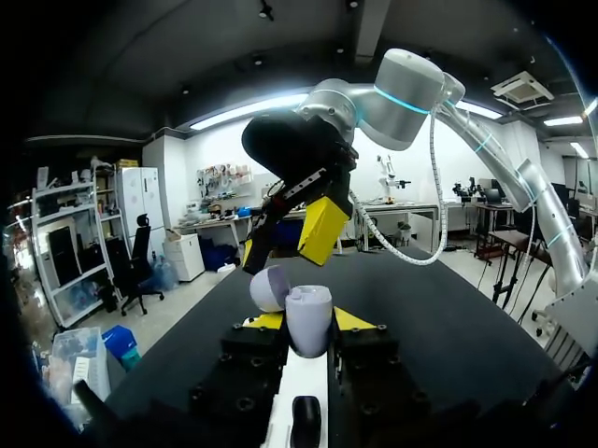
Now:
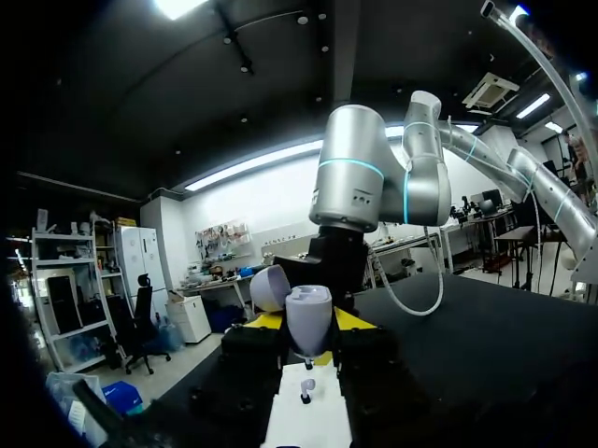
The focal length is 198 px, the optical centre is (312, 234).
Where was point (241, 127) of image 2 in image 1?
[254, 69]
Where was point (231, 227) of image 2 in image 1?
[233, 166]
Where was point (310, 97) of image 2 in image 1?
[332, 47]
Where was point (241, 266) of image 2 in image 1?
[240, 206]
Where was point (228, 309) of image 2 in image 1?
[222, 248]
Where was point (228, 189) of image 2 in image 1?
[234, 129]
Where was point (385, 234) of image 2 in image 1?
[386, 194]
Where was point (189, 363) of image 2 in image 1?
[181, 303]
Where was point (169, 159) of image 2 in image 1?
[176, 98]
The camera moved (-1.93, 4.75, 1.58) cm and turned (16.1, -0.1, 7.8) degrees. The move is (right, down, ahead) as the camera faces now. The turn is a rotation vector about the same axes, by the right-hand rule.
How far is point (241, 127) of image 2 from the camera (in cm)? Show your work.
Same point in image 1: (254, 69)
Lens distortion: too large to triangulate
Depth ≈ 294.9 cm
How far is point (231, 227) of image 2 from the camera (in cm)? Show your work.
Same point in image 1: (233, 166)
Lens distortion: too large to triangulate
Depth ≈ 327.7 cm
